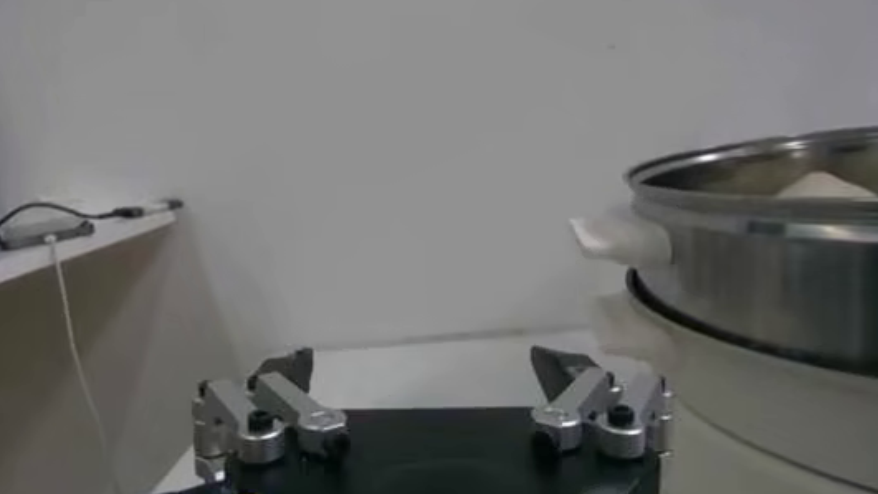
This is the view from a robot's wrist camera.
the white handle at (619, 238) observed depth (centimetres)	30.8
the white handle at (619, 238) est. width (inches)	1.9
